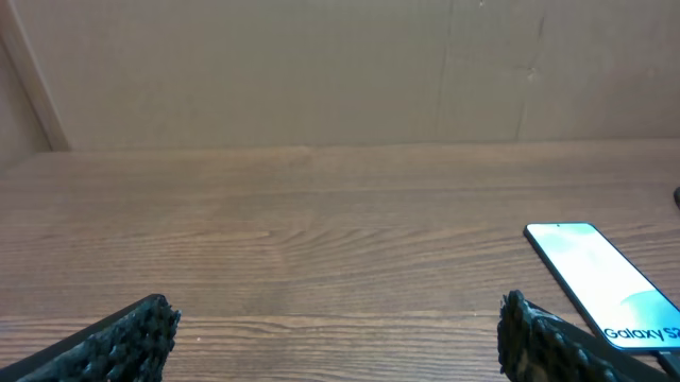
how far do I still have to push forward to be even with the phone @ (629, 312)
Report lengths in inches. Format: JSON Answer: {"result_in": 5.5}
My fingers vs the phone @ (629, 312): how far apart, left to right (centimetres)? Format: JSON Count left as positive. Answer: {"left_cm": -23.8}
